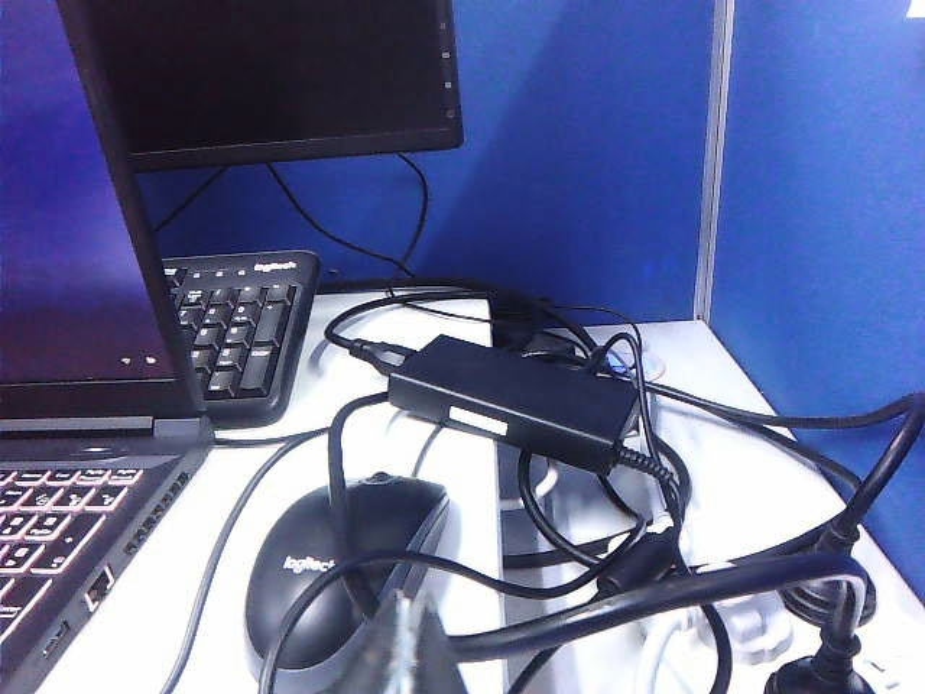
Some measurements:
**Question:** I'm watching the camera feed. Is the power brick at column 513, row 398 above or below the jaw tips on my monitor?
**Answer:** above

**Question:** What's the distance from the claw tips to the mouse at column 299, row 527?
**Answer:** approx. 6.4 inches

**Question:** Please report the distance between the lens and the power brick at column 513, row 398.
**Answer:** approx. 13.8 inches

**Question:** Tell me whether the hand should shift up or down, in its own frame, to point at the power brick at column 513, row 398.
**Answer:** down

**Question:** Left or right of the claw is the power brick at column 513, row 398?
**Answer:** right

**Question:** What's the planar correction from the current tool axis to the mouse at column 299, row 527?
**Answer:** left: 2.2 inches and down: 4.1 inches

